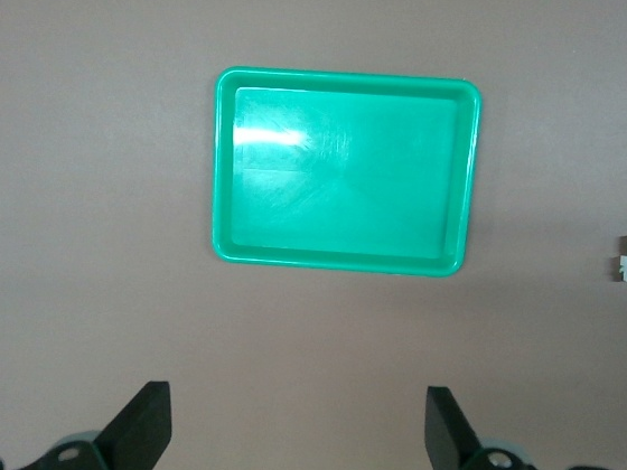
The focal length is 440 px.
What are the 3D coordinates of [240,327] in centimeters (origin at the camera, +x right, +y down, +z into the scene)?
(-10.6, 13.4, 62.8)

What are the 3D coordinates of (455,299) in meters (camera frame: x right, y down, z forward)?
(0.200, 0.091, 0.604)

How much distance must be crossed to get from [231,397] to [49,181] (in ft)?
1.316

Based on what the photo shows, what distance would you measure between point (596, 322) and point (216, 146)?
581 mm

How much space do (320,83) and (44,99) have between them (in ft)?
1.224

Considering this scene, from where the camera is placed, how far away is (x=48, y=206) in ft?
2.023

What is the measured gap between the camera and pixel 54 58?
586 mm

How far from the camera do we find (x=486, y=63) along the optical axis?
0.556m

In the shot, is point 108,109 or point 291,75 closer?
point 291,75

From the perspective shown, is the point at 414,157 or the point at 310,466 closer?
the point at 414,157

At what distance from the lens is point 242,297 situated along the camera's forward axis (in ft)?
2.036

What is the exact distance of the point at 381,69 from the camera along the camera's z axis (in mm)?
564

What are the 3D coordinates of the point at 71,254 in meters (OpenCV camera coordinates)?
(-0.346, 0.028, 0.626)

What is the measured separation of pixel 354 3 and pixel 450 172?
0.249 metres

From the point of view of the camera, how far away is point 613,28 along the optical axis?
0.541 m

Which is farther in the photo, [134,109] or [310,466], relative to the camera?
[310,466]

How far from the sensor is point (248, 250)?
603 mm

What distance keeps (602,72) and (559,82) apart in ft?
0.183

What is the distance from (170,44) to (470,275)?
1.668 feet

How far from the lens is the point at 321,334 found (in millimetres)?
622

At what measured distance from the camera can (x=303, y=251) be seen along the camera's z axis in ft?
1.982
